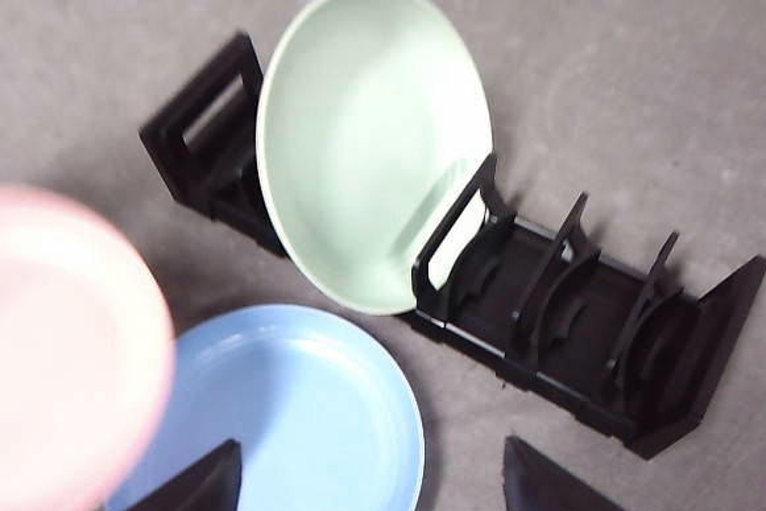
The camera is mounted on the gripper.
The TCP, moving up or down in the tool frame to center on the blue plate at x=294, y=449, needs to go 0.151 m down.
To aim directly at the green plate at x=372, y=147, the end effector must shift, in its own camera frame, up.
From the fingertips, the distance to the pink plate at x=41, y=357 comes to 0.291 m.
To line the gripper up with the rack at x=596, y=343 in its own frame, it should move 0.156 m to the right and 0.095 m down.
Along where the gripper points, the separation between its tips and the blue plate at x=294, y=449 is 0.227 m.
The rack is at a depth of 0.410 m.
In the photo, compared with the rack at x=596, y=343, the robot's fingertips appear lower.
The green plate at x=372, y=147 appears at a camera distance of 0.399 m.
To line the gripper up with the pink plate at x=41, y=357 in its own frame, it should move 0.189 m to the left and 0.075 m down.
